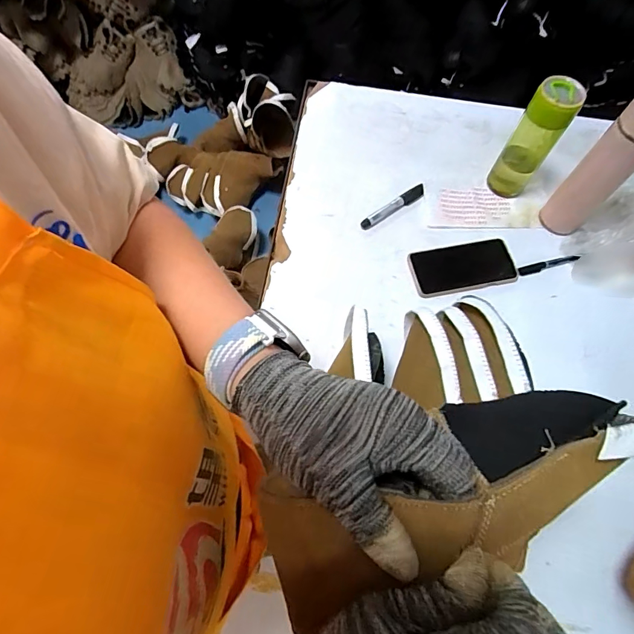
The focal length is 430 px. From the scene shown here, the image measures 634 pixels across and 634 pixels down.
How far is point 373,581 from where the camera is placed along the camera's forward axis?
23.2 centimetres

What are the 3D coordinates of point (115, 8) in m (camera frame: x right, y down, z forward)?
(-0.746, -1.140, 1.593)

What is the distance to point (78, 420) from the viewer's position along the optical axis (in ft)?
0.63

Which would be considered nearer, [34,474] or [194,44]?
[34,474]

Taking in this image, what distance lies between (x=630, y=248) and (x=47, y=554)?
30.58 inches

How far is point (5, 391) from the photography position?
16.4cm

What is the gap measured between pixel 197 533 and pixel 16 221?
20.9 centimetres

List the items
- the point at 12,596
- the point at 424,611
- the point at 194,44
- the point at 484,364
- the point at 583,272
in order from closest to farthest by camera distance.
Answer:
1. the point at 12,596
2. the point at 424,611
3. the point at 484,364
4. the point at 583,272
5. the point at 194,44

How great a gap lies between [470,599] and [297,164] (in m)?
0.69

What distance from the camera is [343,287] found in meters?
0.68

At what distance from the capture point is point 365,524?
217mm

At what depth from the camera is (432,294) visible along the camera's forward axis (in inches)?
26.05

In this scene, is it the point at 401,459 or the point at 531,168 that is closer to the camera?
the point at 401,459

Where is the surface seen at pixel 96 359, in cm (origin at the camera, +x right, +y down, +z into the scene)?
(-10.6, 2.0, 20.8)

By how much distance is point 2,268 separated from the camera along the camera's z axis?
0.17 m

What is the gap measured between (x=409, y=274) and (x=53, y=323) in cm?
56.2

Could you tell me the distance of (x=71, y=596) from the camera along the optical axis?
0.576 feet

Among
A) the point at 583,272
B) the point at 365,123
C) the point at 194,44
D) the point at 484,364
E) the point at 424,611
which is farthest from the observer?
the point at 194,44

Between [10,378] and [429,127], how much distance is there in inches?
32.98

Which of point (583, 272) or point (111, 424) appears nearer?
point (111, 424)

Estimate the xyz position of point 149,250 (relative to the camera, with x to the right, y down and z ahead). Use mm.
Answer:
(-119, -47, 306)

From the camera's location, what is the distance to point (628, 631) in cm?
50.9

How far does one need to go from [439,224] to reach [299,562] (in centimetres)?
59.5
